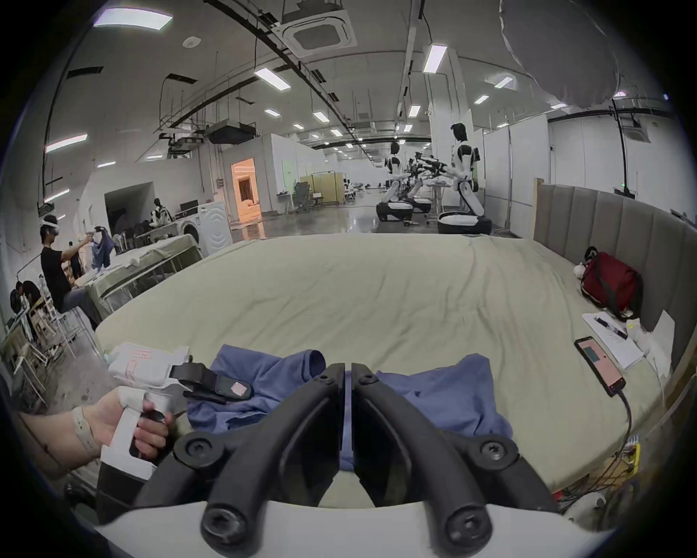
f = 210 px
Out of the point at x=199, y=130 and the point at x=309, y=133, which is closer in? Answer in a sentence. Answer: The point at x=199, y=130 is nearer the lens.
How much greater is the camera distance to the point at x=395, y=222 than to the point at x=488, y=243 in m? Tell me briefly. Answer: Roughly 2.94 m.
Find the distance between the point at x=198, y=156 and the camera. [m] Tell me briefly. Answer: Around 5.50 m.
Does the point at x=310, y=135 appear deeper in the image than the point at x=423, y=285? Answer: yes
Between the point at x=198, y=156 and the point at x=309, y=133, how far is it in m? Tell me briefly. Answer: About 4.51 m apart.
